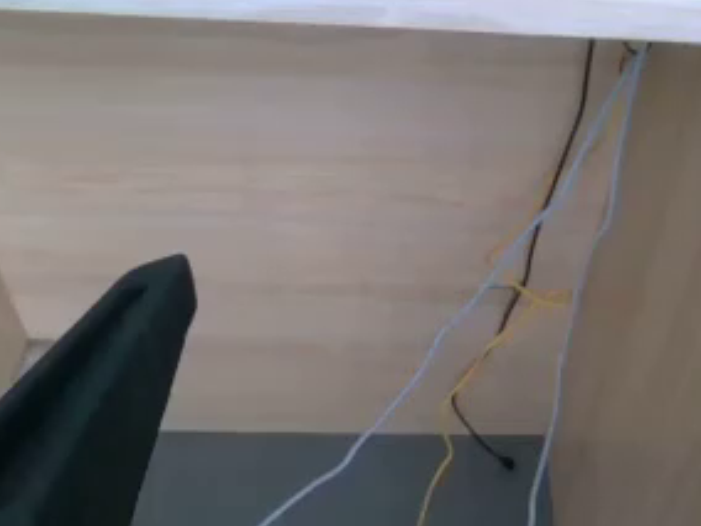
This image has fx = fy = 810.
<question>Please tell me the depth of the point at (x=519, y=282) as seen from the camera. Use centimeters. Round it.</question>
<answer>99 centimeters</answer>
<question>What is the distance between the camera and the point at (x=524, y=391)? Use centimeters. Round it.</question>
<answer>114 centimeters</answer>
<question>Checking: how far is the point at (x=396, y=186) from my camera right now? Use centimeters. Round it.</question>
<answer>91 centimeters</answer>
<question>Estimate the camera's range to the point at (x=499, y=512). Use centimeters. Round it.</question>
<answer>112 centimeters</answer>
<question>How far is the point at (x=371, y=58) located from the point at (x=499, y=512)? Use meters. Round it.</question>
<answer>0.66 meters</answer>
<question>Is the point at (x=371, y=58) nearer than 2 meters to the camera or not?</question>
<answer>Yes</answer>
